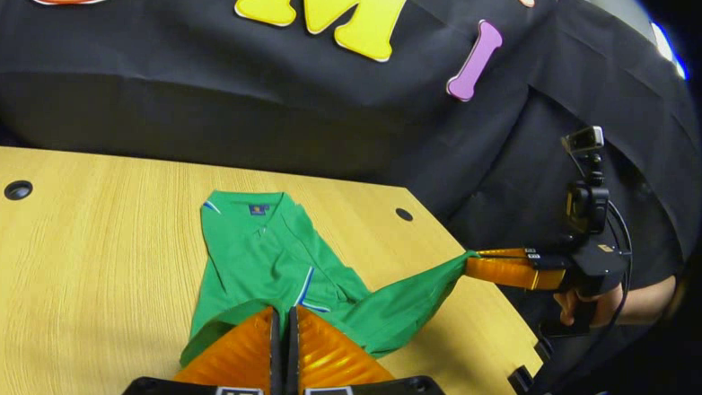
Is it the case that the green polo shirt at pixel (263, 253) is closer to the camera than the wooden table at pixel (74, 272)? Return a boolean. false
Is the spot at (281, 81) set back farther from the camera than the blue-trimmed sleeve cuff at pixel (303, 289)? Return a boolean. true
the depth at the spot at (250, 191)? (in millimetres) 514 mm
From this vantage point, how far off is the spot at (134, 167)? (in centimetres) 40.5 cm
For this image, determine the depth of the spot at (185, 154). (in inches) 19.1 in
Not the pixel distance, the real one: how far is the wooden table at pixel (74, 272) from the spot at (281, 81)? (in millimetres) 485 mm
